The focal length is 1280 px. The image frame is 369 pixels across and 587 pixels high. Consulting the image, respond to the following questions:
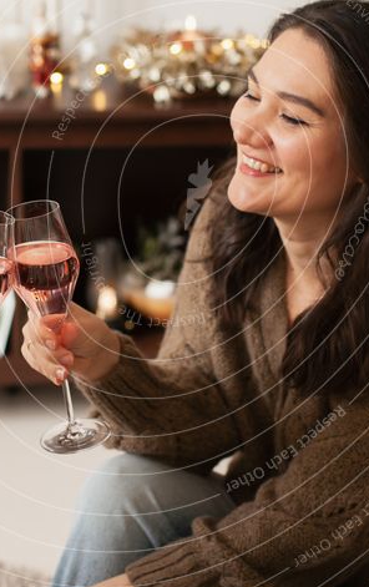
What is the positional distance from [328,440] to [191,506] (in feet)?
0.86

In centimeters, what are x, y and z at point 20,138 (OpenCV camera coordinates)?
(-24, -23, 186)

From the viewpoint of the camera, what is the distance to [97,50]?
7.09ft

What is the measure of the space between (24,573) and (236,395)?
1.65ft

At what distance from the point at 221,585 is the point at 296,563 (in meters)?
0.07

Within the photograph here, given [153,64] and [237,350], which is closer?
[237,350]

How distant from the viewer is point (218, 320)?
1352 millimetres

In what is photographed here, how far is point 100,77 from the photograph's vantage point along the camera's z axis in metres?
1.92

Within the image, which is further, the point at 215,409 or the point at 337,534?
the point at 215,409

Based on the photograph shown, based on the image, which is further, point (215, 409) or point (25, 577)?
point (25, 577)

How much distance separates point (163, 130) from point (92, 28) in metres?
0.41

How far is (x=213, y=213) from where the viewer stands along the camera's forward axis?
4.43ft

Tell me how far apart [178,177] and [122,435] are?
29.2 inches

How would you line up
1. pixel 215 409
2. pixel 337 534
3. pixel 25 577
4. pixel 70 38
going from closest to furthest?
pixel 337 534 < pixel 215 409 < pixel 25 577 < pixel 70 38

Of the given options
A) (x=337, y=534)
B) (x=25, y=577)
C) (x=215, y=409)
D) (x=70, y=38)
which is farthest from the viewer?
(x=70, y=38)

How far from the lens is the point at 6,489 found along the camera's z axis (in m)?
1.79

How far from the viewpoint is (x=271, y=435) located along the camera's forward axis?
135 centimetres

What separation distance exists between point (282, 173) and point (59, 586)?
1.78 ft

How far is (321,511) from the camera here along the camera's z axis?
116cm

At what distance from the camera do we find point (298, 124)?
1.06m

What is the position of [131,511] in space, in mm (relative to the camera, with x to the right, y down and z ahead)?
(-56, 229, 1363)

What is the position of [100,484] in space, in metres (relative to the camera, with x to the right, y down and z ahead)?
(-0.09, 0.20, 1.39)

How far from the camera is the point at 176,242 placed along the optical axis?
6.92 feet
